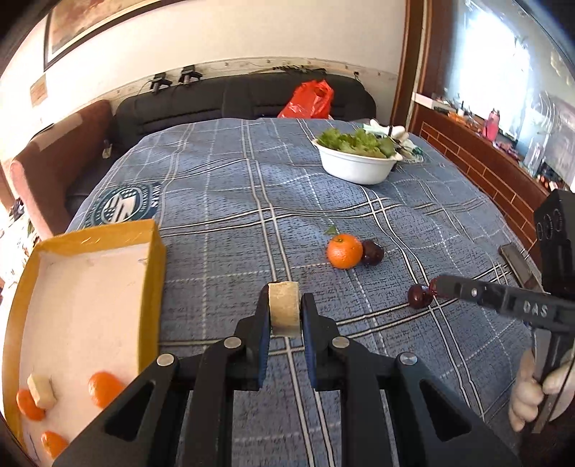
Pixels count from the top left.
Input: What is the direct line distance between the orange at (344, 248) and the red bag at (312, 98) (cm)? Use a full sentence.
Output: The distance from the orange at (344, 248) to the red bag at (312, 98) is 98.4 centimeters.
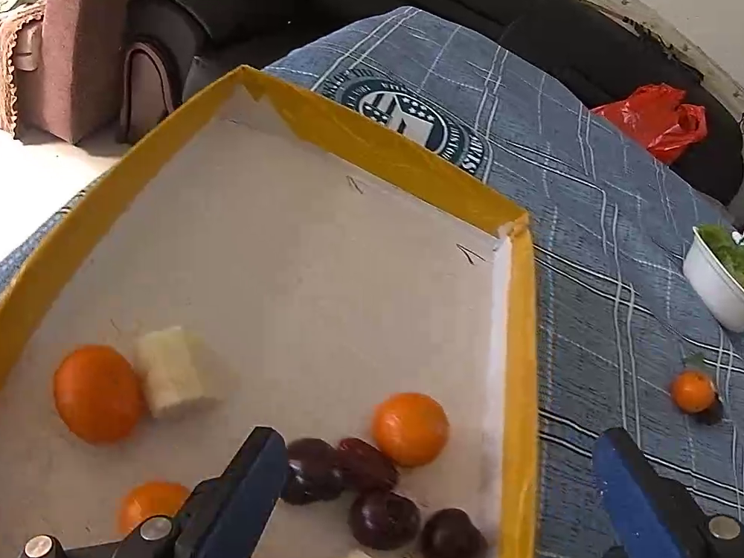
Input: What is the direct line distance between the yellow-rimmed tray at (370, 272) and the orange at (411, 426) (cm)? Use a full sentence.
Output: The distance from the yellow-rimmed tray at (370, 272) to the orange at (411, 426) is 10.7 centimeters.
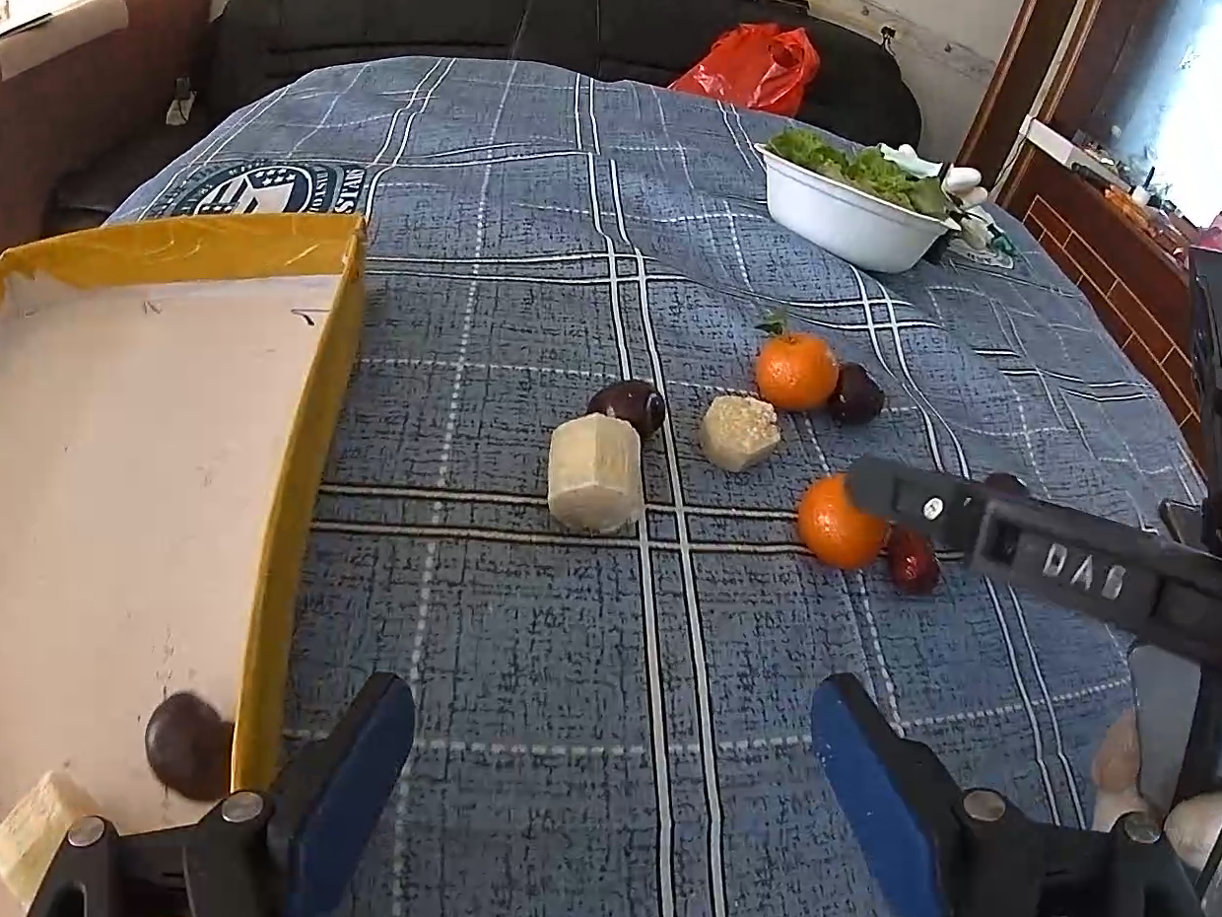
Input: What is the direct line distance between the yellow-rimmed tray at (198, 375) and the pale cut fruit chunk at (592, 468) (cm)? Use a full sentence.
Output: The distance from the yellow-rimmed tray at (198, 375) to the pale cut fruit chunk at (592, 468) is 17.9 centimeters.
